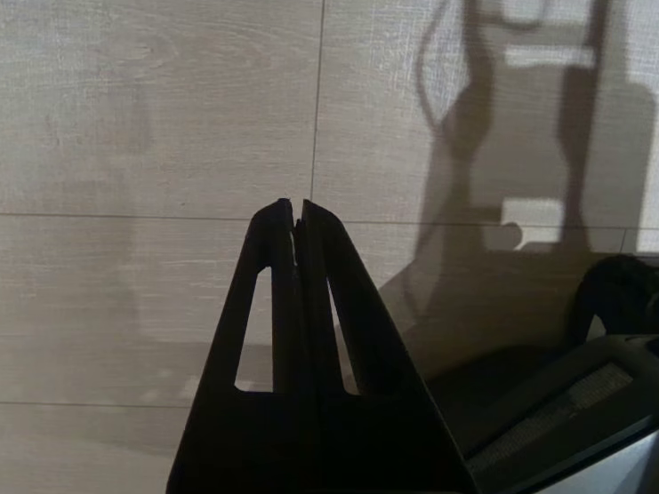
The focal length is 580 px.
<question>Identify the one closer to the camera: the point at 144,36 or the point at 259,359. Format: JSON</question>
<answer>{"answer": "point at 144,36"}</answer>
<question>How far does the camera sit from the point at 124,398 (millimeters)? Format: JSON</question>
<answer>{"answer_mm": 546}</answer>
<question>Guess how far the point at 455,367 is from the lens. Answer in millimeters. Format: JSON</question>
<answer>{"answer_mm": 581}</answer>
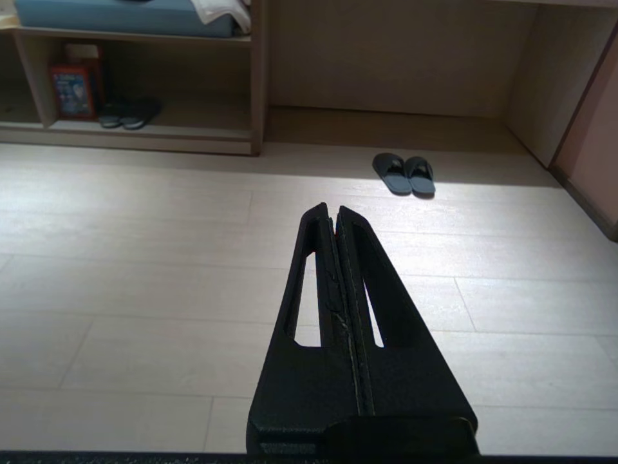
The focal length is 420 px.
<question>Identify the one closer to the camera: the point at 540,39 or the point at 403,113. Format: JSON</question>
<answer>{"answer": "point at 540,39"}</answer>
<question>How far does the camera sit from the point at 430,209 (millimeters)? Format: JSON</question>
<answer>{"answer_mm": 1431}</answer>
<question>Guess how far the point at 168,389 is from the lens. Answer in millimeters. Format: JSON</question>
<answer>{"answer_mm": 831}</answer>
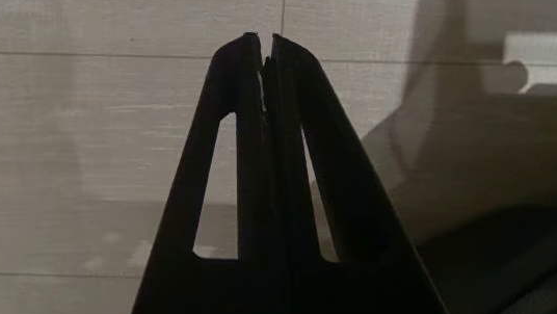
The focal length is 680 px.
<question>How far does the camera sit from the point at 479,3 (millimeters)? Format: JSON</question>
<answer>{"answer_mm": 503}</answer>
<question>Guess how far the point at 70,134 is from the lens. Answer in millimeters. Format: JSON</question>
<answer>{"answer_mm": 515}</answer>
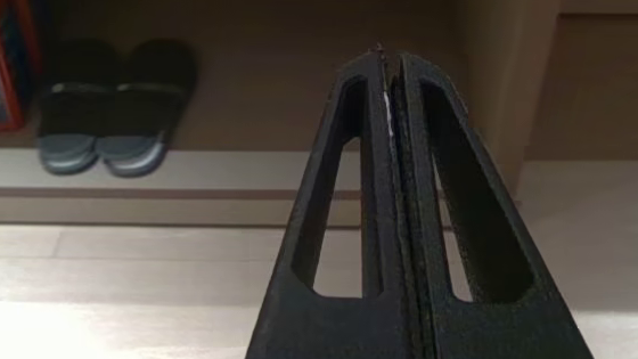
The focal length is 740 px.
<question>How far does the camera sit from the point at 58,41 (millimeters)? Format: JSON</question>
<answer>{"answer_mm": 1178}</answer>
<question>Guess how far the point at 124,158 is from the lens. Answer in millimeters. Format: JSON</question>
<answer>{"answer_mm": 975}</answer>
